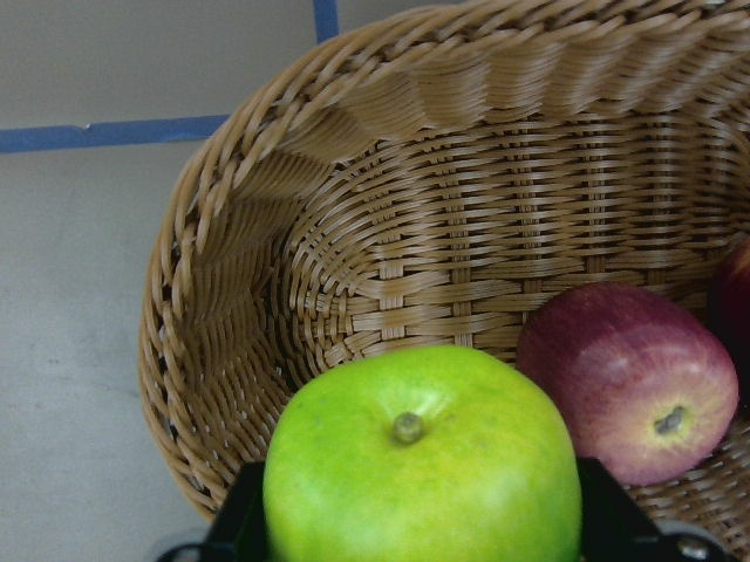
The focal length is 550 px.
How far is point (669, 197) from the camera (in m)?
0.26
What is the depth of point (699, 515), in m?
0.26
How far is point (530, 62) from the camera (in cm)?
19.6
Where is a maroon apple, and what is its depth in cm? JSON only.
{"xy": [639, 379], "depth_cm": 20.0}
